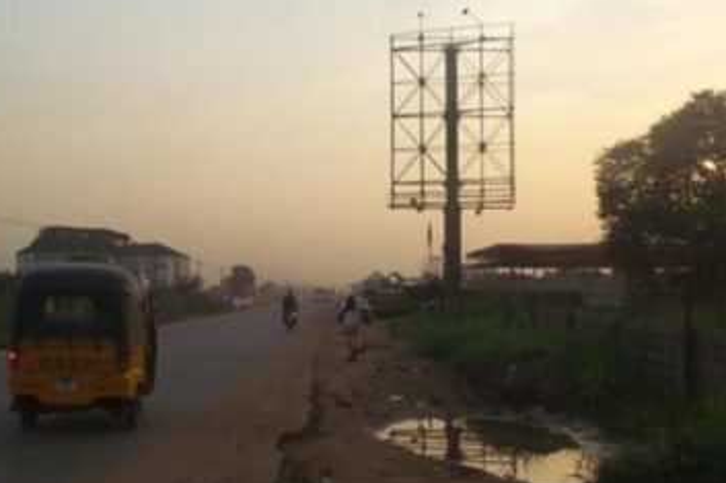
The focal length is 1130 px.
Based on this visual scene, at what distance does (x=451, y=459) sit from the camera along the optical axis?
1426 centimetres

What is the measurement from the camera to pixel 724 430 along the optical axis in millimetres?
11721

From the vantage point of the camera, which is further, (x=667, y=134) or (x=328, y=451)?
(x=667, y=134)

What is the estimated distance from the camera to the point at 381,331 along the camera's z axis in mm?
52153

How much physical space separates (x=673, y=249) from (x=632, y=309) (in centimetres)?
1327

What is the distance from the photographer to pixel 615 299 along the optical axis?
41.0 meters

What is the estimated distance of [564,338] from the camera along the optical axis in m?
23.7

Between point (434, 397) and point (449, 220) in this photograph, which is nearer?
point (434, 397)

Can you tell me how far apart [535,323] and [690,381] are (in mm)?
12859

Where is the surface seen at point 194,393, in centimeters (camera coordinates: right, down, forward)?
(-314, 284, 2089)

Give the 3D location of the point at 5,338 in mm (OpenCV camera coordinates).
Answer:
(-13438, 3633, 41587)

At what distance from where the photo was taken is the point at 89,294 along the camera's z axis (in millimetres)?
14824

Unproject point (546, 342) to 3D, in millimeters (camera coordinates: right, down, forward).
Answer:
(3809, 2113, 24106)

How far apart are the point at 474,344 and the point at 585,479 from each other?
51.6 ft

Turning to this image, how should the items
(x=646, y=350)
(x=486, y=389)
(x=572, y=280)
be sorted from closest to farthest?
(x=646, y=350) → (x=486, y=389) → (x=572, y=280)

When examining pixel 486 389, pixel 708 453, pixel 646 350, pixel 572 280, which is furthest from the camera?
pixel 572 280

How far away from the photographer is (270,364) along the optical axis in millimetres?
29424

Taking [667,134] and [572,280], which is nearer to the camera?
[667,134]

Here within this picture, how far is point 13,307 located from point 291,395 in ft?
24.0

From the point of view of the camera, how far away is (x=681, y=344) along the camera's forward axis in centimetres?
1741

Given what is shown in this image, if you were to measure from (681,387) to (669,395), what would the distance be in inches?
22.8

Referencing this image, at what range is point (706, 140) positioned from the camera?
34.7 m

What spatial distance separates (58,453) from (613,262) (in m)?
27.9
